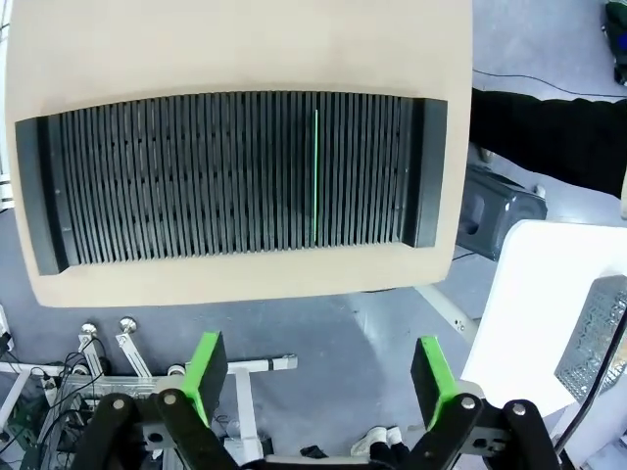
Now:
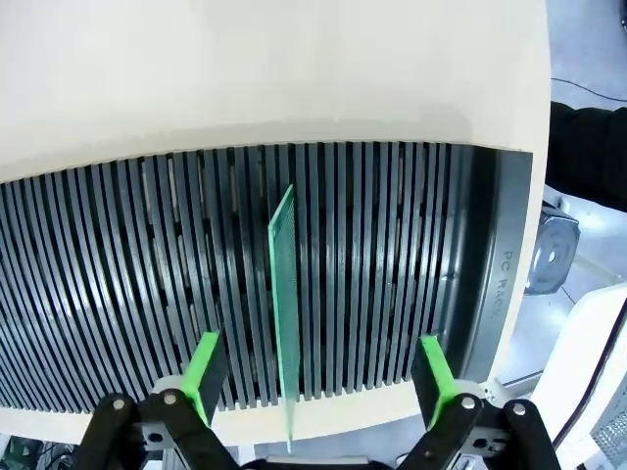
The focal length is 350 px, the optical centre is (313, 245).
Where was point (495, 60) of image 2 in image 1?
[432, 54]
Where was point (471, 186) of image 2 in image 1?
[413, 121]
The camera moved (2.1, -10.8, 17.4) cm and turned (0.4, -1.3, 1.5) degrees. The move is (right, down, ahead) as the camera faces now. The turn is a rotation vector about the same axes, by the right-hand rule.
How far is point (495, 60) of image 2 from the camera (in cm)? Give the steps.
Match in image 1: (432, 54)
Lens distortion: too large to triangulate
Estimated depth ≈ 20.5 cm
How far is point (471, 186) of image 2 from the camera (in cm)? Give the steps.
Match in image 1: (413, 121)
Lens distortion: too large to triangulate
Estimated depth ≈ 20.5 cm
